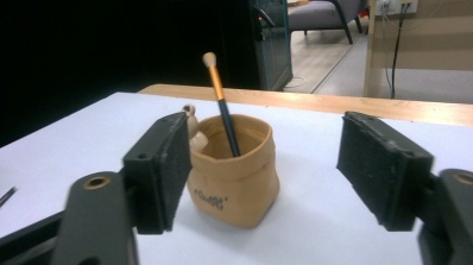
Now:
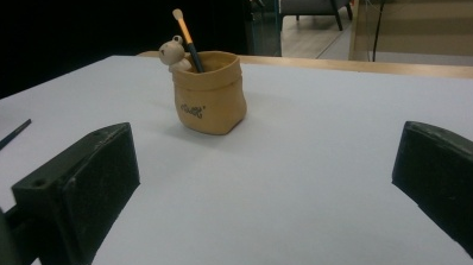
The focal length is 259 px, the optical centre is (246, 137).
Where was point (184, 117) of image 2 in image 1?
[199, 202]
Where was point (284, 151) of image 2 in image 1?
out of view
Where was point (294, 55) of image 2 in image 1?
[304, 73]
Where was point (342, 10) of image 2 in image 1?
[352, 23]
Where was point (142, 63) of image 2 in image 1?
[148, 103]
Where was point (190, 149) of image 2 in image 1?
[208, 252]
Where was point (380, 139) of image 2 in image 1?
out of view
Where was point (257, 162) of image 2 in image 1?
out of view
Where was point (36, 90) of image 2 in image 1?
[30, 140]
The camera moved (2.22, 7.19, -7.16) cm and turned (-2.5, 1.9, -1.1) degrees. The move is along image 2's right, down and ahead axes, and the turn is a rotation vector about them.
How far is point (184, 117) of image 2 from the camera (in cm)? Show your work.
Same point in image 1: (199, 202)
Lens distortion: small
Without the rotation = (199, 202) rotated by (2.5, -1.9, 1.1) degrees = (189, 190)
Shift in y = 190 - 117 = 73 px
Pixels from centre = 190 - 137 = 53 px
Depth = (focal length * move down - pixels from centre * move ahead) / shift = (259 * 7.19 - 53 * (-7.16)) / 73 = (1862.21 - (-379.48)) / 73 = 2241.69 / 73 = 30.7 cm
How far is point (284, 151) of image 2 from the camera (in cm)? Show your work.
Same point in image 1: out of view, so can't triangulate
Estimated depth ≈ 26.2 cm
